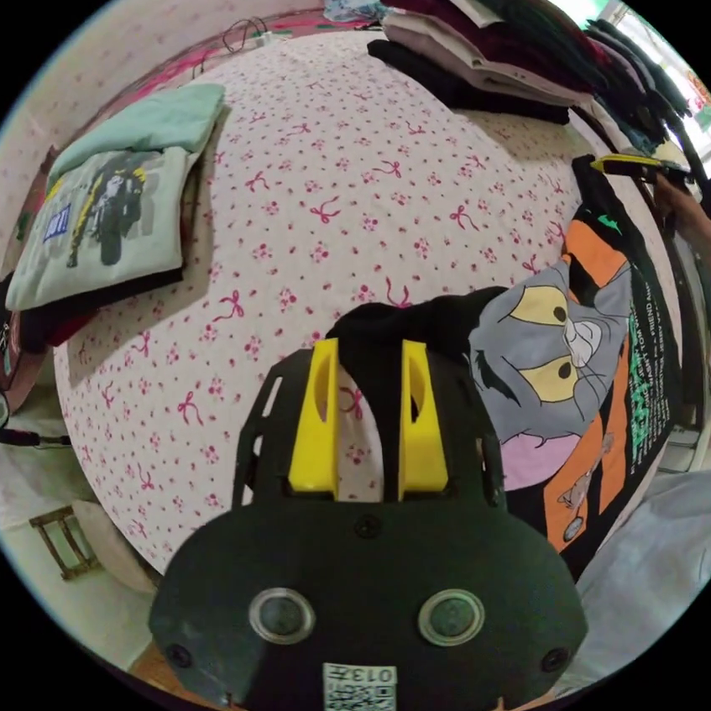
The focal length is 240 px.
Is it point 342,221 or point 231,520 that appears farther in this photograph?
point 342,221

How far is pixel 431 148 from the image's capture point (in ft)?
0.742

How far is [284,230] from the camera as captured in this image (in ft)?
0.714

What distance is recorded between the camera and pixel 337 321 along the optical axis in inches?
8.26

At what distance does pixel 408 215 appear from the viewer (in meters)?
0.218

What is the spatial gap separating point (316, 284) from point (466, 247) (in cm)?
15.9

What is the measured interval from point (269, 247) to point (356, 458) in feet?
0.720

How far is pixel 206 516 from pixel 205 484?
0.044 m

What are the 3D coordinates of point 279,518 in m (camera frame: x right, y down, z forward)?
(-0.020, 0.041, 0.050)

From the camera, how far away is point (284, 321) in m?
0.211

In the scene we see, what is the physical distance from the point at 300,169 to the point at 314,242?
0.110m

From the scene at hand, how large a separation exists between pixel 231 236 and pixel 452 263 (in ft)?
0.772

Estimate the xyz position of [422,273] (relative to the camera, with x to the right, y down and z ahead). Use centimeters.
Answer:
(6.4, -7.9, 21.3)

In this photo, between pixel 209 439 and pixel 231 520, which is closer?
pixel 231 520

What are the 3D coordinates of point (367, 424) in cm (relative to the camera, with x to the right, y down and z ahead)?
(1.0, 6.1, 20.4)

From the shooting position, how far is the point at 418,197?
220 mm

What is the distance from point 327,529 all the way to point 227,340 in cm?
20.7

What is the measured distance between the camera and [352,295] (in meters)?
0.212

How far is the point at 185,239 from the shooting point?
0.217m

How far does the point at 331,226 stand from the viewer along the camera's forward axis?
0.217 meters
